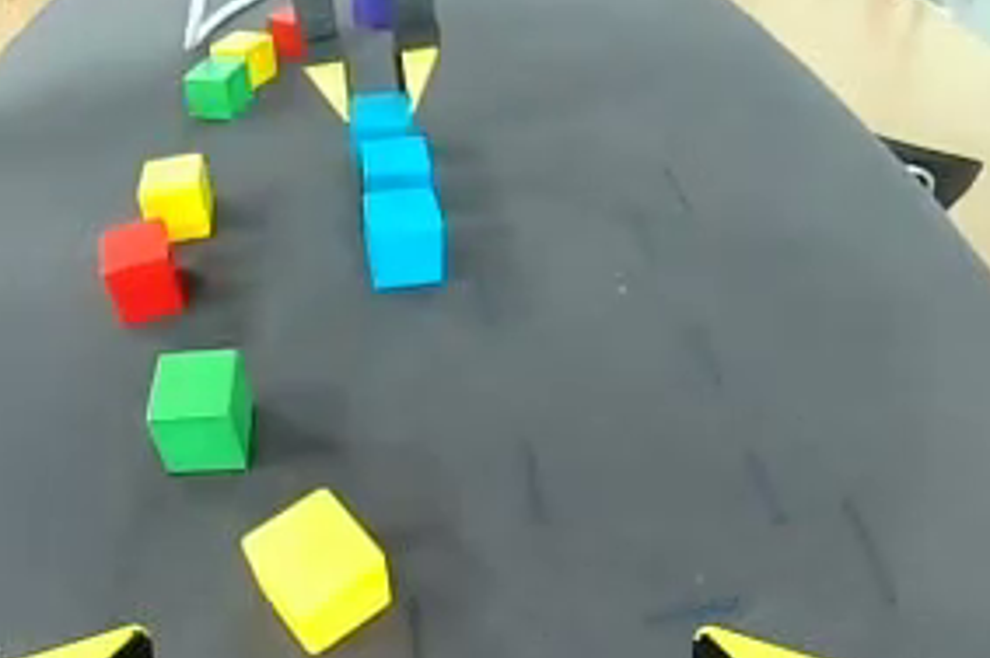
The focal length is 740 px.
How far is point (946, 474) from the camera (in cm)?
24.4
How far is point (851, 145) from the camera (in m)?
0.41
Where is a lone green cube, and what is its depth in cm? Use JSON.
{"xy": [201, 407], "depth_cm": 23.0}
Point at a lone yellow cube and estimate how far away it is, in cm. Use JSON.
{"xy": [316, 572], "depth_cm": 19.1}
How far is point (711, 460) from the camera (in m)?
0.25
